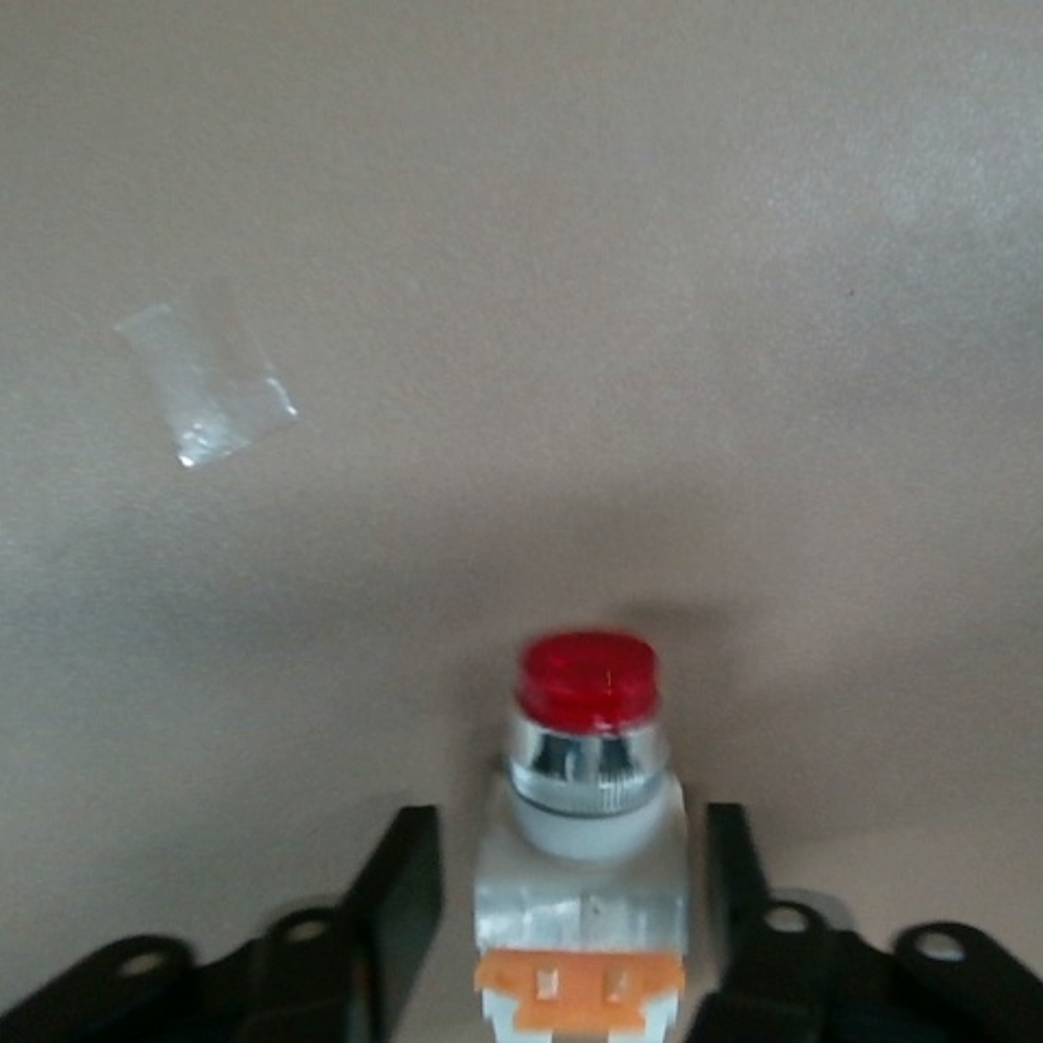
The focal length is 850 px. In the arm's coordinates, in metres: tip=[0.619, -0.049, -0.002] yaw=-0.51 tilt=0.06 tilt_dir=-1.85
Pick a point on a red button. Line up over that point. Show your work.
Red button: pixel (583, 826)
Spot straight below the gripper: (573, 849)
Error right in the image ~ 0.003 m
Error up in the image ~ 0.017 m
Image right, in the arm's axes = (cos(yaw), sin(yaw)) = (cos(-0.51), sin(-0.51)) = (0.873, -0.488)
Image up, in the arm's axes = (-sin(yaw), cos(yaw)) = (0.488, 0.873)
Move = error right * image right + error up * image up = 0.003 * (0.873, -0.488) + 0.017 * (0.488, 0.873) = (0.011, 0.013) m
Goal = tip + move = (0.619, -0.049) + (0.011, 0.013) = (0.630, -0.036) m
Distance to move = sqrt(0.011**2 + 0.013**2) = 0.017 m
Lined up before the move (within 0.02 m)? 0.017 < 0.02, so yes
